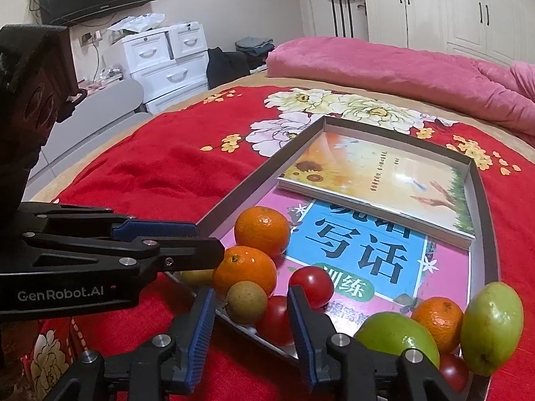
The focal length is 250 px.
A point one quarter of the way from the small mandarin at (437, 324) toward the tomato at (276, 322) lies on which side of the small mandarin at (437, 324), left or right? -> left
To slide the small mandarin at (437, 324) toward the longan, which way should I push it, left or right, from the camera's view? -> left
